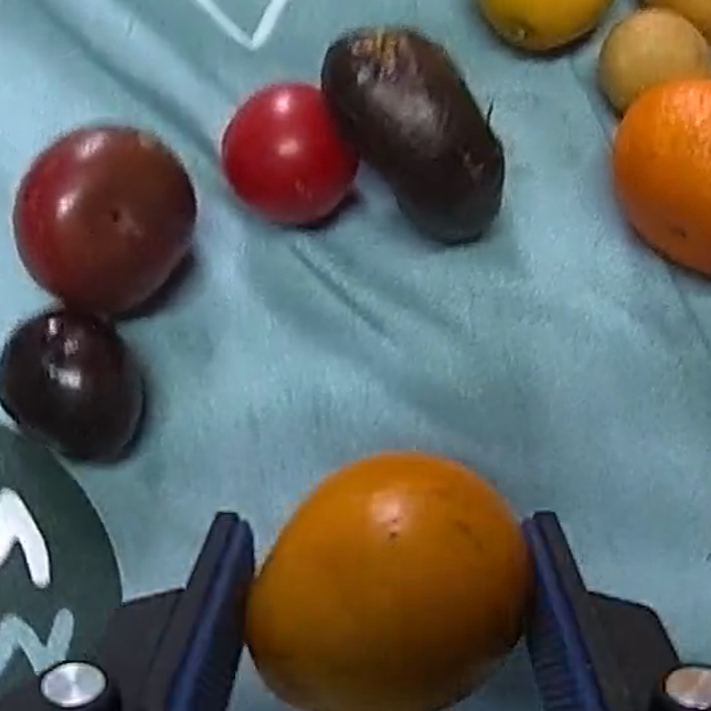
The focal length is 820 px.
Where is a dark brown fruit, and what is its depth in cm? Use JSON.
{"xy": [413, 133], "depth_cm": 15.2}
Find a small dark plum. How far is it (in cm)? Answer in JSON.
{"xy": [68, 386], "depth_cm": 14.9}
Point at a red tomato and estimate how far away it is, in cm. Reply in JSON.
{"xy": [287, 152], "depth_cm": 16.4}
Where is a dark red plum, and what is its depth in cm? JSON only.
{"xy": [104, 213], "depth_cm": 15.2}
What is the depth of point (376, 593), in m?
0.100
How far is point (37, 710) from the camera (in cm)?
7.1
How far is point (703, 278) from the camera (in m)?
0.177
